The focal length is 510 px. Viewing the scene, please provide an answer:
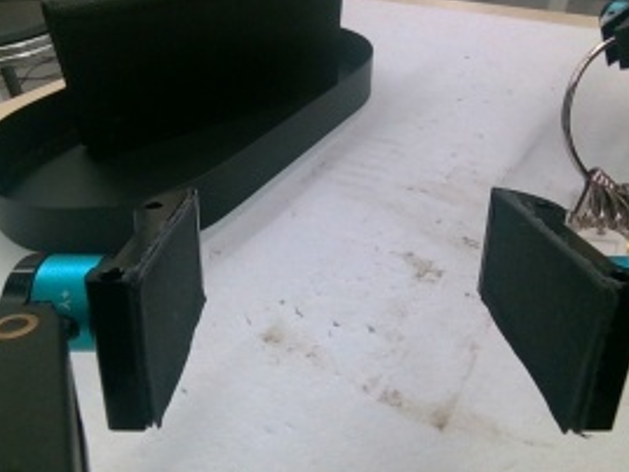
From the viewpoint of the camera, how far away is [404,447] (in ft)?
0.551

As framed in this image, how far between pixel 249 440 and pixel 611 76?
15.50 inches

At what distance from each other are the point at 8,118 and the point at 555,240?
0.312m

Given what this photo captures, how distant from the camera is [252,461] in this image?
0.165m

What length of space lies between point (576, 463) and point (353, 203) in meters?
0.155

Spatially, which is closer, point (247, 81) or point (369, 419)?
point (369, 419)

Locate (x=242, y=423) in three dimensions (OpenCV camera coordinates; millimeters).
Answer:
(-25, 64, 175)

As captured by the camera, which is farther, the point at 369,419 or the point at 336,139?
the point at 336,139

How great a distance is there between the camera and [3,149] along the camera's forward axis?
29.2cm

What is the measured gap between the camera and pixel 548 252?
8.6 cm

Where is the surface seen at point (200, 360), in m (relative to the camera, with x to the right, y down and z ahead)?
(-0.044, 0.048, 0.196)

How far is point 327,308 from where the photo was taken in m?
0.215

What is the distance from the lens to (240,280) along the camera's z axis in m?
0.229

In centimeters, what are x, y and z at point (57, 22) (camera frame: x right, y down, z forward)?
(-13.4, -11.1, 25.6)

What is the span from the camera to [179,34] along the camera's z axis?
295mm

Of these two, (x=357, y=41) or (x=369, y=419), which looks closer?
(x=369, y=419)

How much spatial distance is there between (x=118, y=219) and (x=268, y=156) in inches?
3.58

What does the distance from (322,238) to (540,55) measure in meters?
0.312

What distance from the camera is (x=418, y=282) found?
0.227 m

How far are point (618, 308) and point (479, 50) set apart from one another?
432 mm

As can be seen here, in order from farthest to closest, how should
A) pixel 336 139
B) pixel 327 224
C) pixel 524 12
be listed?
pixel 524 12 > pixel 336 139 > pixel 327 224

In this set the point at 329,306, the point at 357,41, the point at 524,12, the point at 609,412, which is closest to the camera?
the point at 609,412

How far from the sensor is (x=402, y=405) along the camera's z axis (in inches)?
7.08
